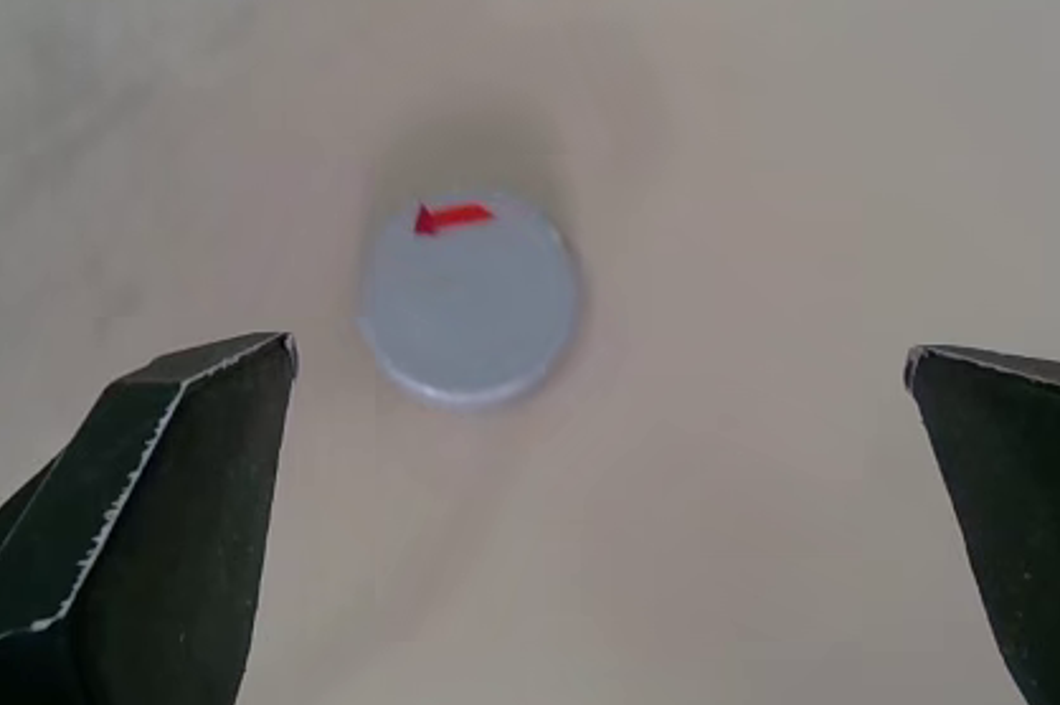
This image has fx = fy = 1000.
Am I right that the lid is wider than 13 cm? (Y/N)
N

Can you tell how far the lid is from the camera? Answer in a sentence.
From the viewpoint of this photo, the lid is 23.4 cm away.

